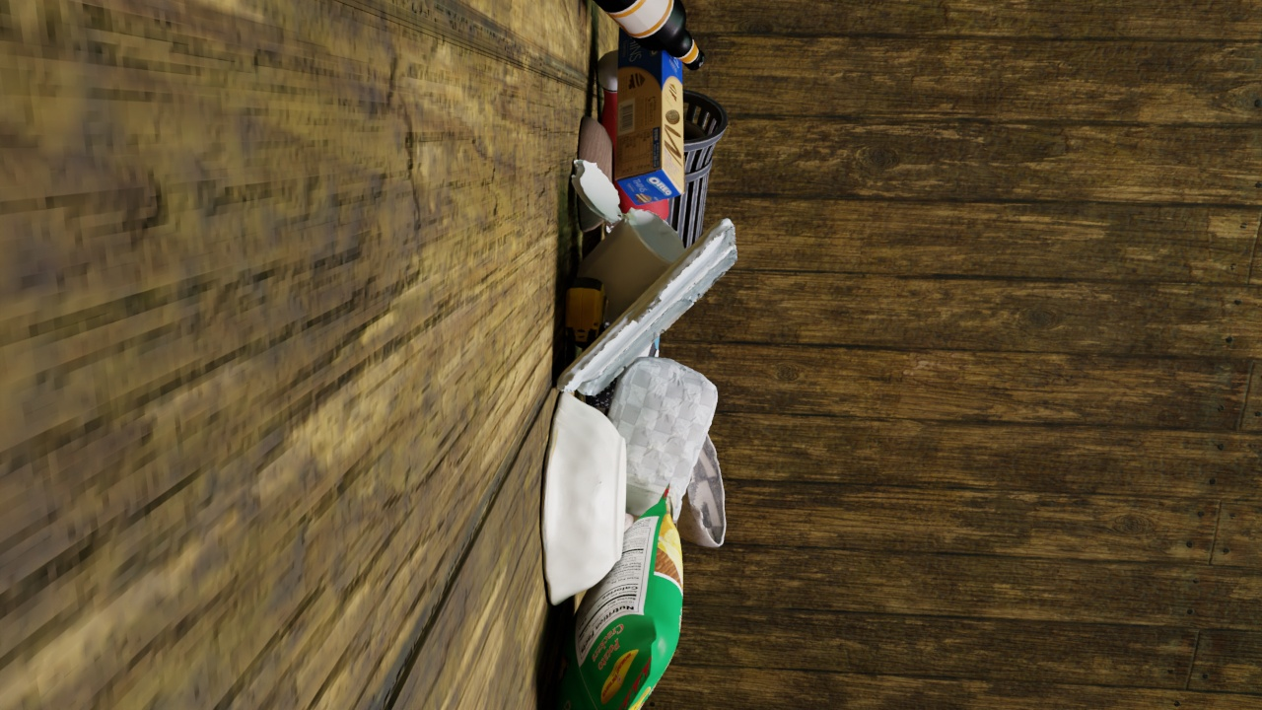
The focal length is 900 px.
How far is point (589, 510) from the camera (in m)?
0.785
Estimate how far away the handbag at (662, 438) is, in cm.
97.1
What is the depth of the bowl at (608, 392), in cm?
103.7
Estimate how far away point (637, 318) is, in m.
0.817
